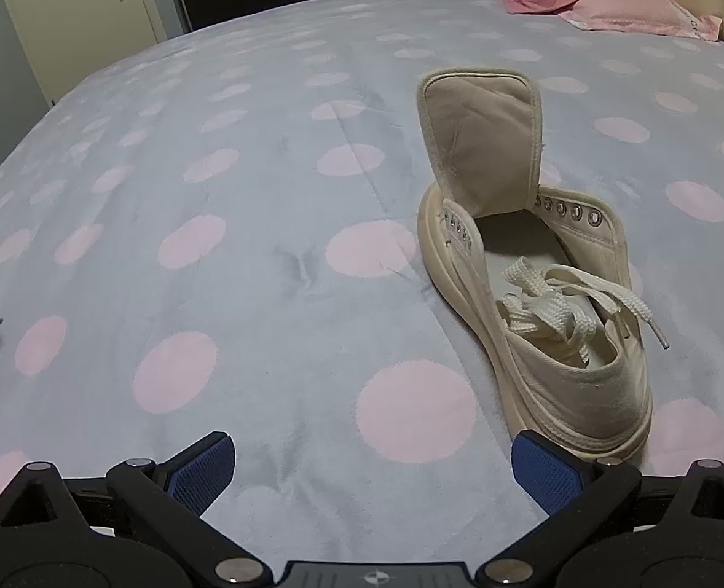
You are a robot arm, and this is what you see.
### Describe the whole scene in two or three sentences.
A cream canvas shoe with its tongue pulled up and its laces tucked inside sits on a grey-blue cover with pink polka dots. Black gripper fingers with blue pads show along the bottom edge, and some pink fabric items lie at the top right. A pale wall and what looks like a door are in the top left corner.

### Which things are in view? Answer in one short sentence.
A cream shoe with laces, a polka-dot cover, some pink fabric items and a black gripper with blue pads are in view.

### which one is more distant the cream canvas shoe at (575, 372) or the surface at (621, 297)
The surface at (621, 297)

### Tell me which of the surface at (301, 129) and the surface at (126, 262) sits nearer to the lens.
The surface at (126, 262)

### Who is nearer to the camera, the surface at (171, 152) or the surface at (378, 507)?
The surface at (378, 507)

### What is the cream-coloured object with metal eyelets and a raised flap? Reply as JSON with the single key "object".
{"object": "shoe"}

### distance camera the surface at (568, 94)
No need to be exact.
56 centimeters

